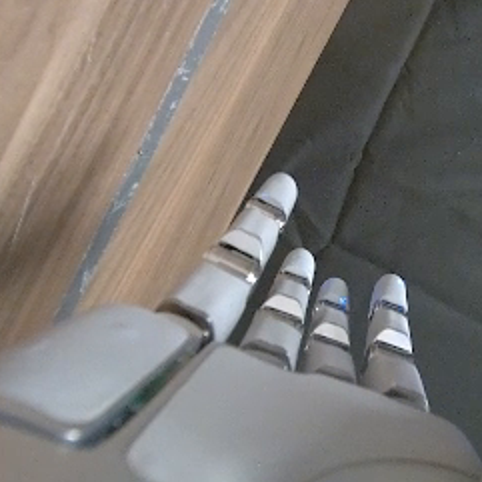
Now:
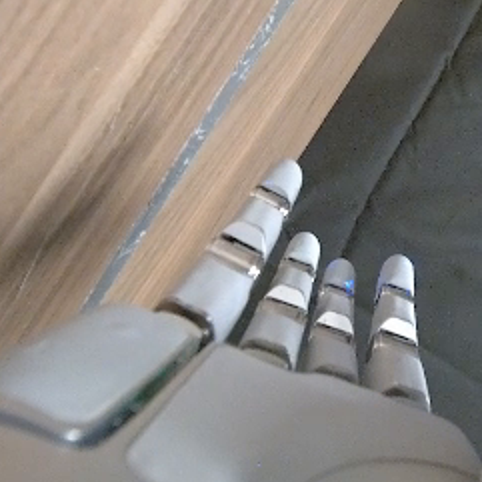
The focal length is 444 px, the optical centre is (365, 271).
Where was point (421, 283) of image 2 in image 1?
[424, 231]
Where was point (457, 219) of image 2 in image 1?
[457, 160]
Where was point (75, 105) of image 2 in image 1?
[45, 26]
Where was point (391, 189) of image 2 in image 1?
[388, 134]
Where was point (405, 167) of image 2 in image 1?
[401, 110]
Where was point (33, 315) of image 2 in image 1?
[30, 269]
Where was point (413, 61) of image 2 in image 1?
out of view
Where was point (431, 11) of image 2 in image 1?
out of view
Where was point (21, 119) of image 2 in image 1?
out of view
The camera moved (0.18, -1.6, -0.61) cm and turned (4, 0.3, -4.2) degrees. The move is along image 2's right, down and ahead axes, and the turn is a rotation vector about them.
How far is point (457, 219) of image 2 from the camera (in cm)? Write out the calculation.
Match in image 1: (457, 160)
Lens distortion: small, but non-square pixels can throw off triangulation
Estimated depth ≈ 51.5 cm
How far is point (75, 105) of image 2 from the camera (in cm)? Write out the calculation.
Match in image 1: (45, 26)
Lens distortion: small, but non-square pixels can throw off triangulation
Estimated depth ≈ 14.8 cm
